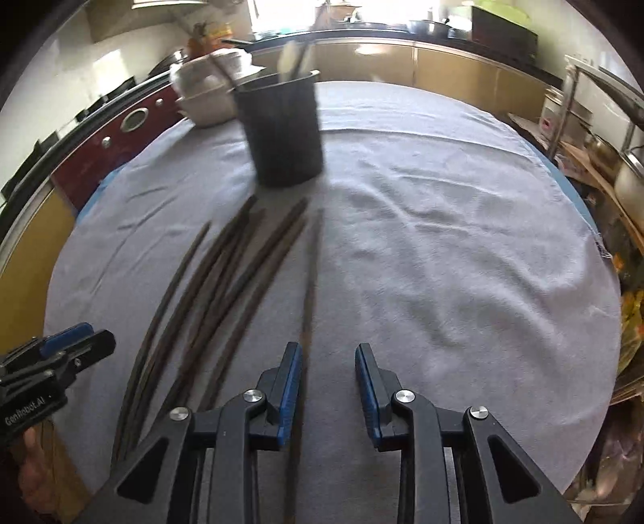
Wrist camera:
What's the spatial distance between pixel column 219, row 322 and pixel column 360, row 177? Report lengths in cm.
17.7 centimetres.
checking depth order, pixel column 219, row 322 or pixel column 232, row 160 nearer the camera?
Pixel column 219, row 322.
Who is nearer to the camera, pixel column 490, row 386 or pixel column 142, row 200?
Pixel column 490, row 386.
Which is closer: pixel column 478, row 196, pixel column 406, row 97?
Pixel column 478, row 196.
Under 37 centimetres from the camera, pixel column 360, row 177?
Yes.
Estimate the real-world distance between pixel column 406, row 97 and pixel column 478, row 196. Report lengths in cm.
34.7 centimetres.
